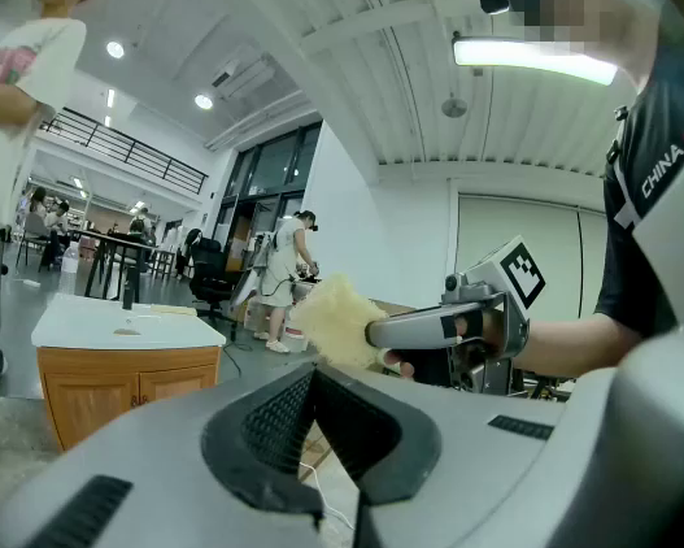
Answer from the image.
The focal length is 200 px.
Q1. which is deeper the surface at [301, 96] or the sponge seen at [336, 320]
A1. The surface at [301, 96].

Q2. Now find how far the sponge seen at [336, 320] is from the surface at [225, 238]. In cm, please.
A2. Approximately 542 centimetres.

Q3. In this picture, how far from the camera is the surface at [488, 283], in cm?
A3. Approximately 18 centimetres.

